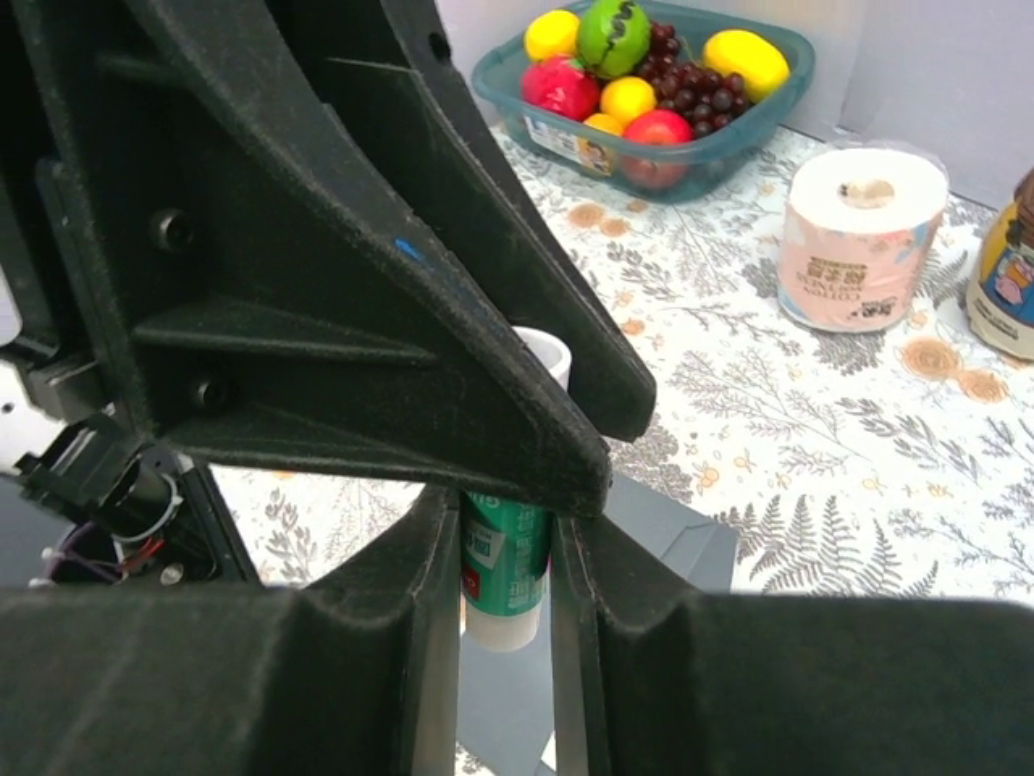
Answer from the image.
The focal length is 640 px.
What gripper opening do I need for the toilet roll at (866, 202)? Give it in cm. Number only.
Answer: 10.1
What distance separates the toilet roll at (866, 202) from the camera? Give it in cm. Number only.
Answer: 46.5
How long would the toilet roll at (866, 202) be if I held it up to a ruler? Give it in cm. Number only.
Answer: 14.9
